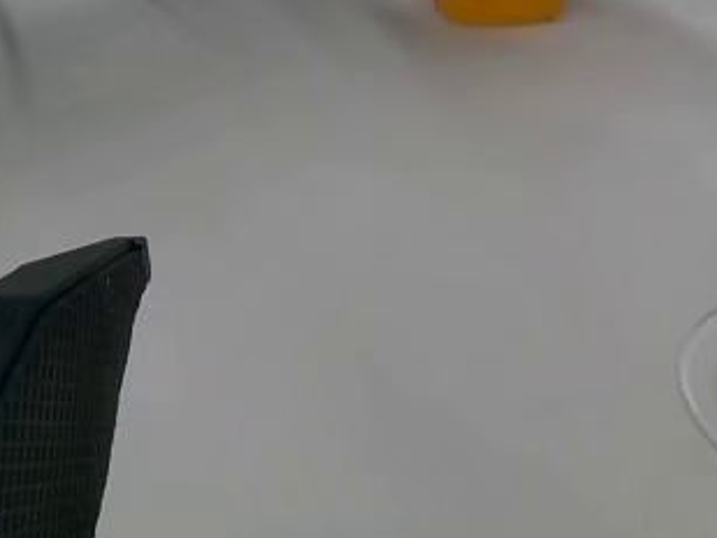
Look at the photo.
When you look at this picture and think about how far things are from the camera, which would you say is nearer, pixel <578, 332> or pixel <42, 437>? Pixel <42, 437>
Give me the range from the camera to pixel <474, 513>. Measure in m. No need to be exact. 0.22m
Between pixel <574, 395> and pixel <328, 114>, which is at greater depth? Pixel <328, 114>
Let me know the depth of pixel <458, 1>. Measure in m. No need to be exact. 0.37m
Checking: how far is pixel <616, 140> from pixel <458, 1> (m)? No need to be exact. 0.09m
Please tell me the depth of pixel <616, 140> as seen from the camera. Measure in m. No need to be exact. 0.32m
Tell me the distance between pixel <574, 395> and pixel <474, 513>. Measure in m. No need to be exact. 0.05m
